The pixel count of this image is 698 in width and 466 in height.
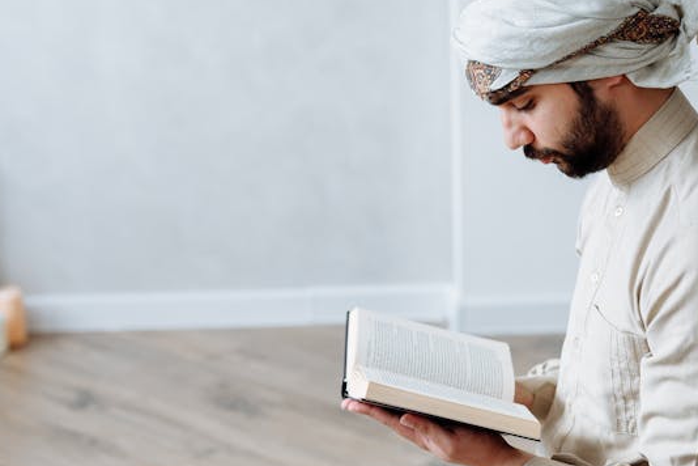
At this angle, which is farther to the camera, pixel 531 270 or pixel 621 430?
pixel 531 270

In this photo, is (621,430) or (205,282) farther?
(205,282)

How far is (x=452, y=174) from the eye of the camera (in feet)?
12.2

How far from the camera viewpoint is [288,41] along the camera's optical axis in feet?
12.0

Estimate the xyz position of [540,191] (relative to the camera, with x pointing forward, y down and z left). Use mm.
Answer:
(3578, -124, -577)

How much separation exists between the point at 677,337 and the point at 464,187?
2.32 meters

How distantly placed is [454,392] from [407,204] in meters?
2.41

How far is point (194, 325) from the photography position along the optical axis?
3805 millimetres

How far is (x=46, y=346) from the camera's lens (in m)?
3.64

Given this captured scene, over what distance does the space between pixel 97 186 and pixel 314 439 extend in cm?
126

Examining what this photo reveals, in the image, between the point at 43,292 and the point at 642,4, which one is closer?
the point at 642,4

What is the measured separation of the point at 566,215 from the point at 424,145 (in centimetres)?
50

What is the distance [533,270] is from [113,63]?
1.44m

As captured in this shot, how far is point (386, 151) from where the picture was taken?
12.3 ft

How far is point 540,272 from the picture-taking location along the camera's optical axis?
364 centimetres

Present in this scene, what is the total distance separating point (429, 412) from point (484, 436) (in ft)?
0.38

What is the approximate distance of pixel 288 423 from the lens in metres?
3.03

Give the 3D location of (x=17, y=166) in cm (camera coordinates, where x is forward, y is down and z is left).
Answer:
(372, -21, 104)

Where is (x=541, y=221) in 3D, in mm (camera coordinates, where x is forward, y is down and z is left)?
(3603, -34, -585)

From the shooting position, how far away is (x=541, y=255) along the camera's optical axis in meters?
3.63

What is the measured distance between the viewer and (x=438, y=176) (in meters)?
3.76
